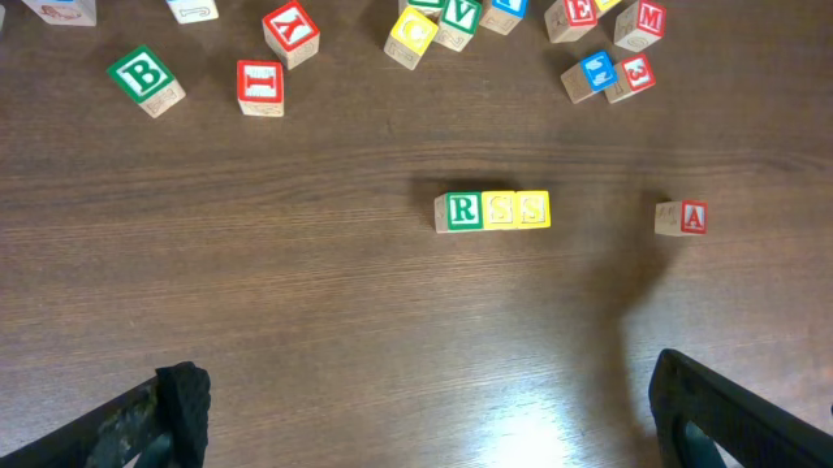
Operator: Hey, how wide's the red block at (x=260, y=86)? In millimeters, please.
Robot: Something like 31 mm.
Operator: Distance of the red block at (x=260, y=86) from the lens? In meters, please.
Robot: That's 0.30 m.
